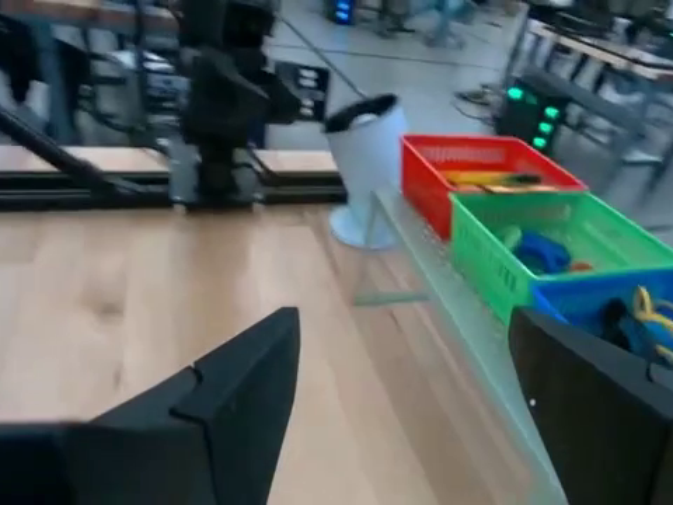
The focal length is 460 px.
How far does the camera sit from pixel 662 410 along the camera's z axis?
58 mm

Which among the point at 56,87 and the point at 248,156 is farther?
the point at 56,87

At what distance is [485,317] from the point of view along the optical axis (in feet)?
1.067

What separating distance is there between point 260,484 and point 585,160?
376.5 centimetres

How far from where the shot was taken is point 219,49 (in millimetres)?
453

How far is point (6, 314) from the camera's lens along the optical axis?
466 mm

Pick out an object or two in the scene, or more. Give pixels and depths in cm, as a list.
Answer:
- green bin [484,260]: 32.8 cm

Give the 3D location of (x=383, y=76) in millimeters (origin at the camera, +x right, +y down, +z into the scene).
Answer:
(461, -1705, 4370)

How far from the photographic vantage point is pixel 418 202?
0.433 m

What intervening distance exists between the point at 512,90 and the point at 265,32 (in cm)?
357.3

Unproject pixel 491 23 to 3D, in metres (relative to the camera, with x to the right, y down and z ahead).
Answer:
(1.817, -2.685, 5.168)

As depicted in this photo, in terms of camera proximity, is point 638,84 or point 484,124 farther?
point 484,124

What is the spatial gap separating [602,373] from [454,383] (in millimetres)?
425

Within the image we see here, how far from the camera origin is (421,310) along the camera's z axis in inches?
21.80

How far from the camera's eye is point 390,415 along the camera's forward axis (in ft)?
1.403

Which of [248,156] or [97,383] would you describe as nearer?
[97,383]

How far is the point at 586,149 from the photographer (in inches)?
135.24

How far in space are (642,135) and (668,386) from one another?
4.150m
